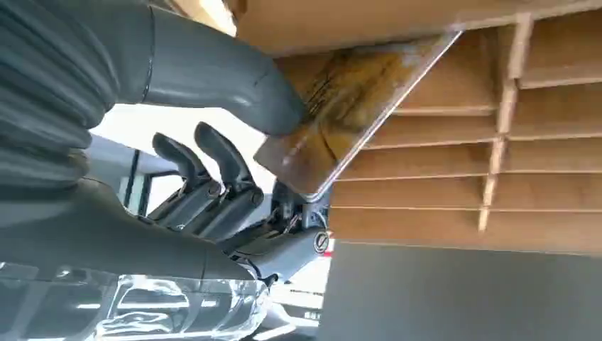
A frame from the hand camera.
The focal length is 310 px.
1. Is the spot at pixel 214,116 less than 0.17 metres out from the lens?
No.
